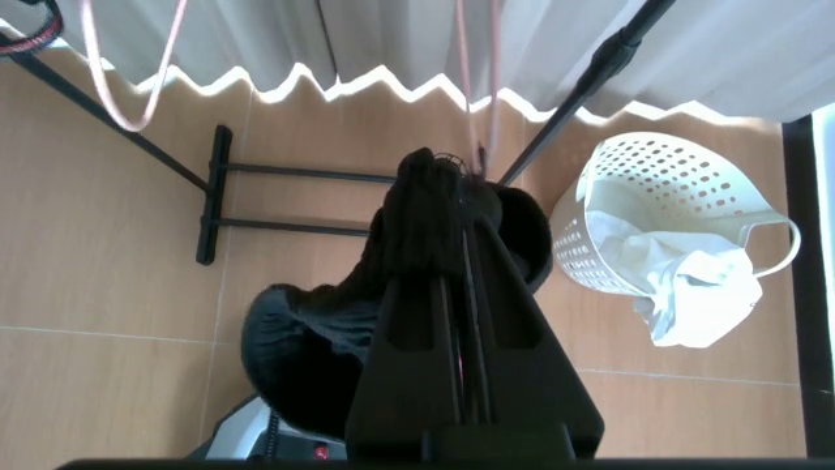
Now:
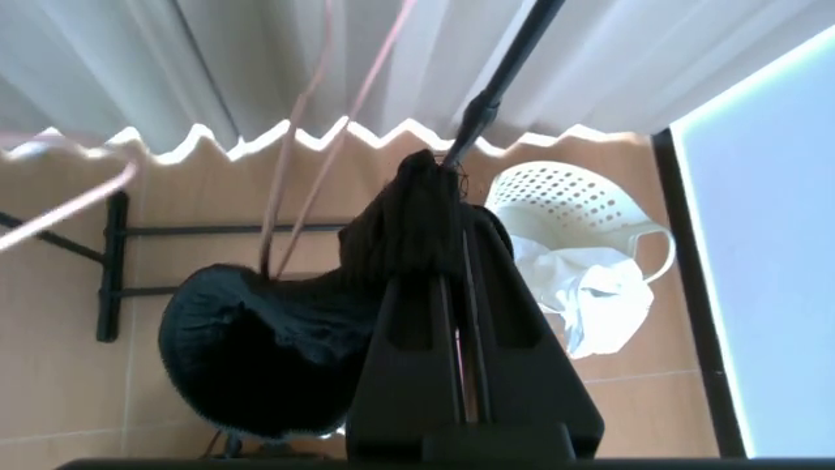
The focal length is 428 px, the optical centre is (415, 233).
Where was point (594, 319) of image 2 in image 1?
[687, 307]
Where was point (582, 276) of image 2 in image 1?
[681, 260]
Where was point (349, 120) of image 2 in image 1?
[444, 78]
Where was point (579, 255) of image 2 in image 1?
[679, 239]
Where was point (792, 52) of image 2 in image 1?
out of view
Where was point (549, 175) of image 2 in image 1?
[657, 149]
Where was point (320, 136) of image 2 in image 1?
[412, 88]
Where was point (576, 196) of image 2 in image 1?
[682, 176]
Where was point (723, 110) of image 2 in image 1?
out of view
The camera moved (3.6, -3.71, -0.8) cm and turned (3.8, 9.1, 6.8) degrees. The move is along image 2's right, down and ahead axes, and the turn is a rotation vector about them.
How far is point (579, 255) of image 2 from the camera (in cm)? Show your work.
Same point in image 1: (679, 239)
Lens distortion: small
With the camera's turn undone = (679, 239) rotated by (-3.8, -9.1, -6.8) degrees = (594, 241)
Disparity in x = 594 - 579 = 15 px
Pixels from centre = 594 - 415 = 179 px
Depth = (focal length * move right - pixels from centre * move ahead) / disparity = (428 * 3.6 - 179 * (-0.8)) / 15 = (1540.8 - (-143.2)) / 15 = 1684 / 15 = 112.3 cm
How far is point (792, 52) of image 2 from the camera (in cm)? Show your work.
Same point in image 1: out of view, so can't triangulate
Depth: about 103.9 cm
